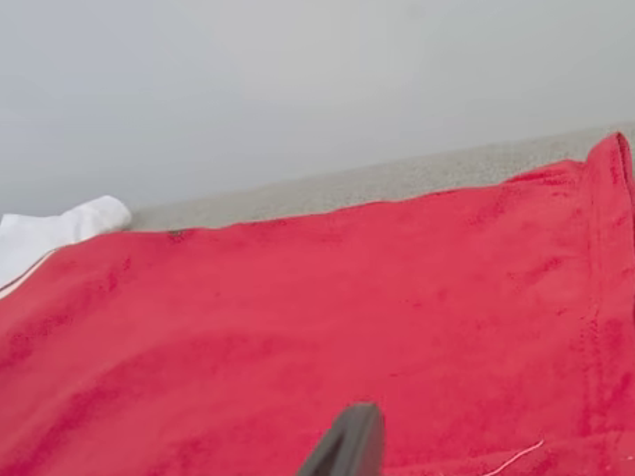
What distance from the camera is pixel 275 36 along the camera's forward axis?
52.2 cm

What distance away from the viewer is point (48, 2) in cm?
55.5

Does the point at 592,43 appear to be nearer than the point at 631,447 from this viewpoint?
No

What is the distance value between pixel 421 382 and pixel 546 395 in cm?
4.6

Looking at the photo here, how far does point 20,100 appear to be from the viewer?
24.74 inches

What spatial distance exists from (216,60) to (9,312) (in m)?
0.246

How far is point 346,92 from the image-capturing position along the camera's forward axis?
0.536 m

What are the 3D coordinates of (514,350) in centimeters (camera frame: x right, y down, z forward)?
(6.6, 3.8, 22.7)

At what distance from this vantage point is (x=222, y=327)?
0.303 metres

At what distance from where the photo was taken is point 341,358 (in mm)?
262

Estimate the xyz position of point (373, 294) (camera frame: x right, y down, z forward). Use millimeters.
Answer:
(22, 23, 284)

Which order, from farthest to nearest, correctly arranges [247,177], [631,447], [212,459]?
[247,177]
[212,459]
[631,447]

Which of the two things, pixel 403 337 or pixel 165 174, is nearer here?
pixel 403 337

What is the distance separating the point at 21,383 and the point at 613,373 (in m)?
0.257

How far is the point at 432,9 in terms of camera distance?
0.471 m

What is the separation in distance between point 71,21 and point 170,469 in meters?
0.405

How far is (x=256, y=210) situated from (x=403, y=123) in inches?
7.73

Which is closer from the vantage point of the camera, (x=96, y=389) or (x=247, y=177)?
(x=96, y=389)

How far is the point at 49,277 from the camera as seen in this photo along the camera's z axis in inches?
15.49

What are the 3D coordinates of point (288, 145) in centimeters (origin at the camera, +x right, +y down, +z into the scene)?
(-2.0, -7.2, 58.4)

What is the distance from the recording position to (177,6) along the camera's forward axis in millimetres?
528

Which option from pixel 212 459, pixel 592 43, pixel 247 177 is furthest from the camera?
pixel 247 177

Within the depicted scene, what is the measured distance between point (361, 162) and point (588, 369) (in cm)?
38.8
